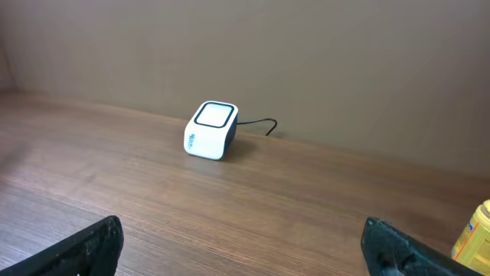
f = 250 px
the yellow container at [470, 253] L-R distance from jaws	27.9 centimetres right.
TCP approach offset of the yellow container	14.7 centimetres.
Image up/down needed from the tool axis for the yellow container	Down.
